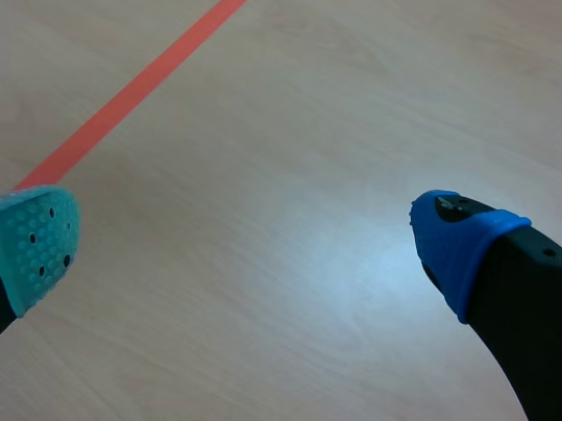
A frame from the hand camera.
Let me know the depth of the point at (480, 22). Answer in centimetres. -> 42.8 centimetres
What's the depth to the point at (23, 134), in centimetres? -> 30.7 centimetres
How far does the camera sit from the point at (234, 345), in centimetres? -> 26.9 centimetres
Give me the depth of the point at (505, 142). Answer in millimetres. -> 367 millimetres
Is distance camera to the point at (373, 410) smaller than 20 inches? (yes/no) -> yes
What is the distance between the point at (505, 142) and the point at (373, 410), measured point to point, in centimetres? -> 26.1 centimetres
